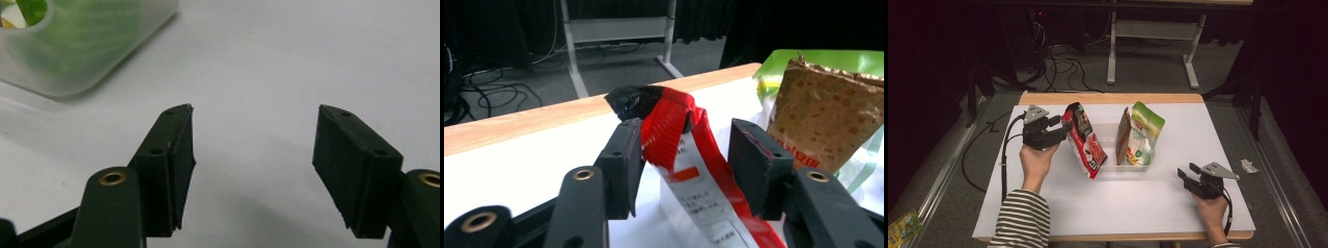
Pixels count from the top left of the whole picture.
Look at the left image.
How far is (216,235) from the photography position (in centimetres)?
11.9

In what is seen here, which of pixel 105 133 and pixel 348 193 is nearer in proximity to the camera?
pixel 348 193

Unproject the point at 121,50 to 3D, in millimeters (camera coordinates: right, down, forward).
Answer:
(-61, -46, 185)

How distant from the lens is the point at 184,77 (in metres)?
0.185

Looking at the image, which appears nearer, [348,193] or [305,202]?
[348,193]

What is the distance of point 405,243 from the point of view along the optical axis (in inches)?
2.57

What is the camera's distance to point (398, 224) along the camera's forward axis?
6.9cm

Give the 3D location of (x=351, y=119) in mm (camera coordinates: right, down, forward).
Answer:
(40, -1, 88)

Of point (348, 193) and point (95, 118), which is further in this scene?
point (95, 118)

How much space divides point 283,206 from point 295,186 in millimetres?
12

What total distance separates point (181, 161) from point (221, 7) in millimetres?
193

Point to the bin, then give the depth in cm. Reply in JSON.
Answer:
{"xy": [77, 57], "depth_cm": 15.6}

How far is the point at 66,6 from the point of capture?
0.137 meters

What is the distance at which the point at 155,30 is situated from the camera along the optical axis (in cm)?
22.2

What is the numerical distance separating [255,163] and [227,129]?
25 mm

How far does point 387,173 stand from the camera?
0.071m

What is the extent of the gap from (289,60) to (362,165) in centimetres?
13.2

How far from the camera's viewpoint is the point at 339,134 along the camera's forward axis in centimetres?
8.5
